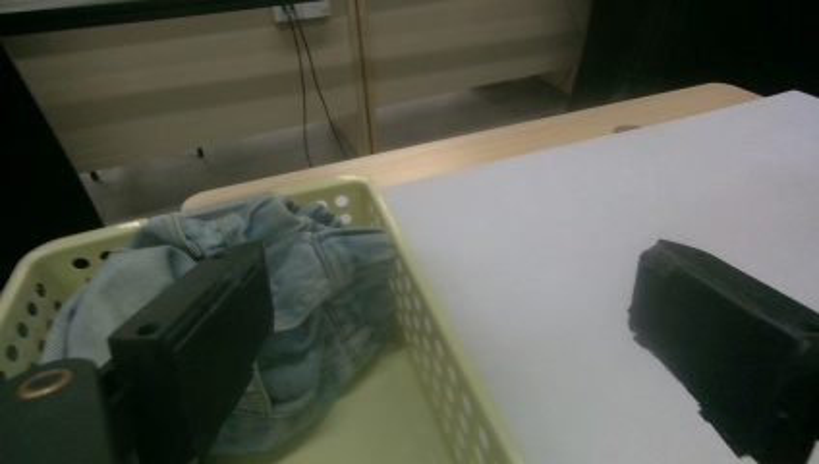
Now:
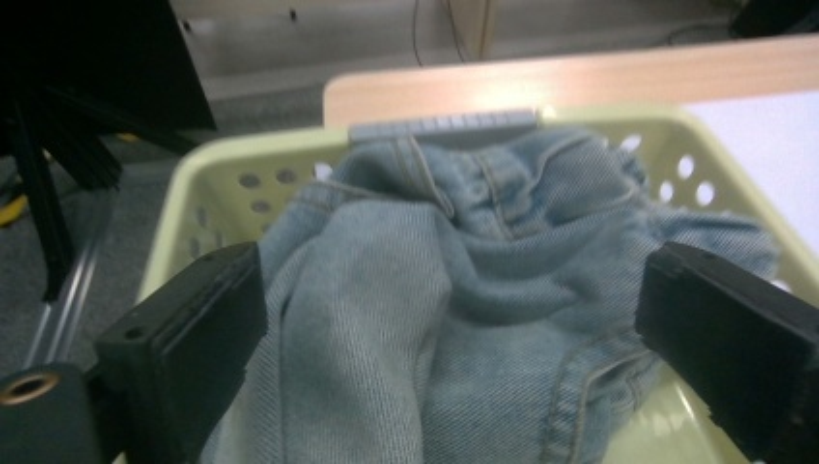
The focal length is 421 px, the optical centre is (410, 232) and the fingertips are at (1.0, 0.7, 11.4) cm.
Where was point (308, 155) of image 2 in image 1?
[121, 239]
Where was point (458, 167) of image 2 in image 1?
[208, 228]
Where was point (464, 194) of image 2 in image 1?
[207, 241]
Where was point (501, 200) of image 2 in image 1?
[230, 241]
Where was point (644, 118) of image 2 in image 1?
[342, 184]
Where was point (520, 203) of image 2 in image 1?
[239, 240]
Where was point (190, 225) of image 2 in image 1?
[27, 295]
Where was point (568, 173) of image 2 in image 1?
[261, 218]
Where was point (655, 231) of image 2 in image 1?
[314, 241]
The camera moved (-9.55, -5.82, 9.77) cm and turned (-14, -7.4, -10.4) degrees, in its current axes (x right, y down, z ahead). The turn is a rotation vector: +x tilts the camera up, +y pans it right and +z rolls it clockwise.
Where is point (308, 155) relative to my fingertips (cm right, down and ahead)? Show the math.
Same point in image 1: (121, 239)
Lens distortion: small
With the camera's turn undone = (121, 239) rotated by (14, 7.4, 10.4) degrees = (198, 92)
Parallax in x = 198 − 308 = -110 px
Pixels from centre = 198 − 410 = -212 px
Depth = (focal length × move right − pixels from centre × move ahead) / parallax = (421 × (-9.55) − (-212) × 9.77) / (-110) = (-4020.55 − (-2071.24)) / (-110) = -1949.31 / (-110) = 17.7 cm
Right of the camera = (x − centre x) × depth / focal length = (308 − 410) × 17.7 / 421 = -4.3 cm
Down from the camera = (y − centre y) × depth / focal length = (155 − 232) × 17.7 / 421 = -3.2 cm
From the fingertips = (right, down, depth) − fingertips = (-4.3, -3.2, 17.7) − (1.0, 0.7, 11.4) = (-5.3, -3.9, 6.3) cm
Would closing now pinch that exact spot? no
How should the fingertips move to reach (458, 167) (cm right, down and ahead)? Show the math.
Same point in image 1: (208, 228)
Lens distortion: small
With the camera's turn undone = (208, 228) rotated by (14, 7.4, 10.4) degrees = (278, 94)
Parallax in x = 278 − 458 = -180 px
Pixels from centre = 278 − 410 = -132 px
Depth = (focal length × move right − pixels from centre × move ahead) / parallax = (421 × (-9.55) − (-132) × 9.77) / (-180) = (-4020.55 − (-1289.64)) / (-180) = -2730.91 / (-180) = 15.2 cm
Right of the camera = (x − centre x) × depth / focal length = (458 − 410) × 15.2 / 421 = 1.7 cm
Down from the camera = (y − centre y) × depth / focal length = (167 − 232) × 15.2 / 421 = -2.3 cm
From the fingertips = (right, down, depth) − fingertips = (1.7, -2.3, 15.2) − (1.0, 0.7, 11.4) = (0.7, -3.0, 3.8) cm
Would closing now pinch that exact spot? no
